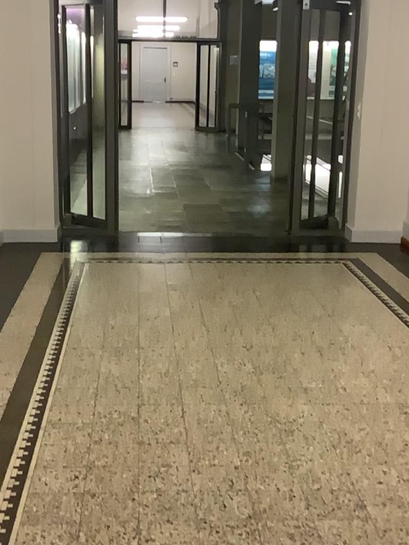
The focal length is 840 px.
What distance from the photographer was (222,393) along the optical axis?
13.1 ft

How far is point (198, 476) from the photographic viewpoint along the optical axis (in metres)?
3.18

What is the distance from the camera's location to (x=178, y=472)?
3.21 m

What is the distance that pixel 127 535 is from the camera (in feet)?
9.10

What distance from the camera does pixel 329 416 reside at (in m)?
3.76

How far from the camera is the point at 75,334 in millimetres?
4769

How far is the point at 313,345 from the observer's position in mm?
4701

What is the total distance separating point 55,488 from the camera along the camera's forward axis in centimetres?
307
